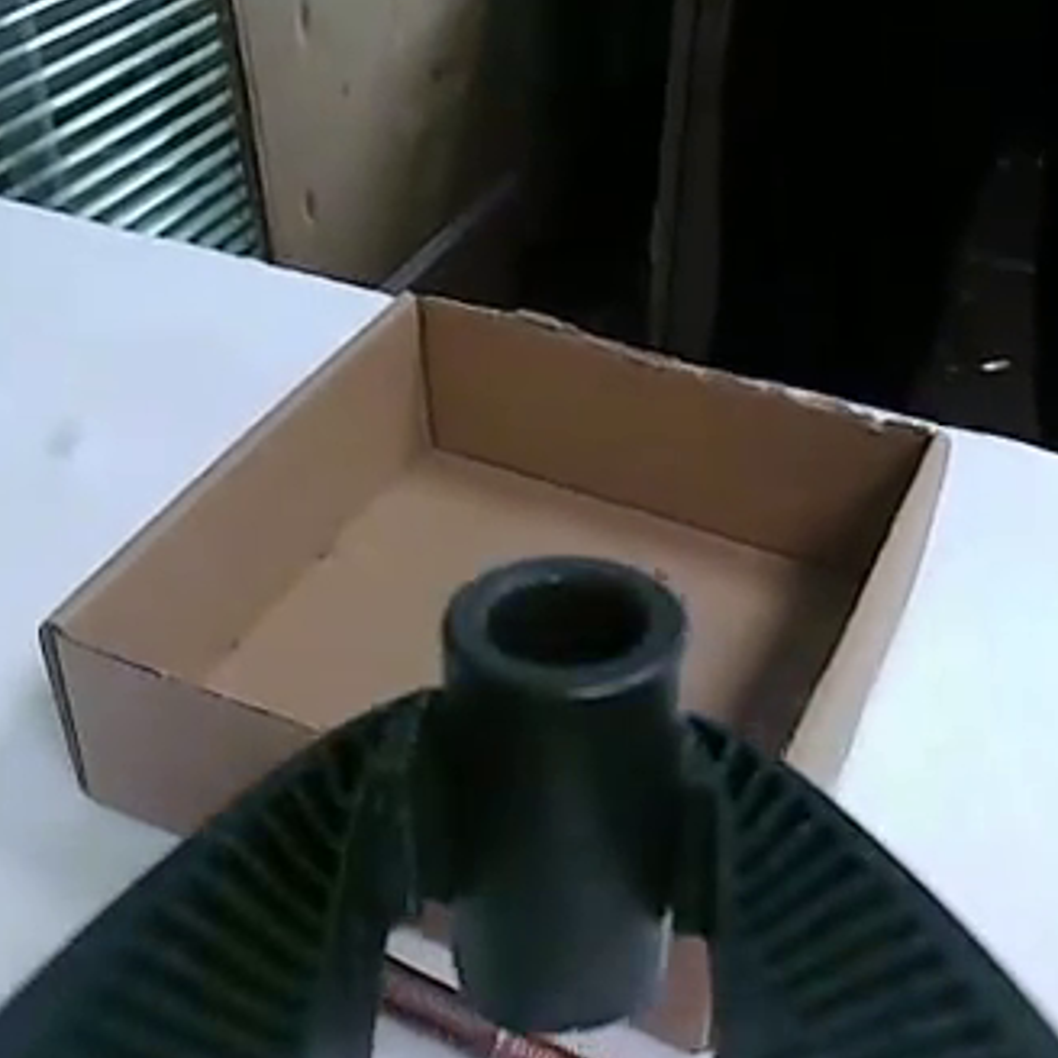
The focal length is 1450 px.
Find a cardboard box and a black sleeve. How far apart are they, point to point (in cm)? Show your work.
Cardboard box: at (379, 562), depth ≈ 38.8 cm
Black sleeve: at (562, 798), depth ≈ 12.4 cm
Offset in the image plane ≈ 5.9 cm
Depth offset = 38.8 - 12.4 = 26.4 cm
Straight-line distance = sqrt(offset in the image plane^2 + depth offset^2) = sqrt(5.9^2 + 26.4^2) = 27.1 cm
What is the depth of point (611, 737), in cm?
12.1
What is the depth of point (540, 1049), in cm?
27.1
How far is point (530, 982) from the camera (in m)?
0.136
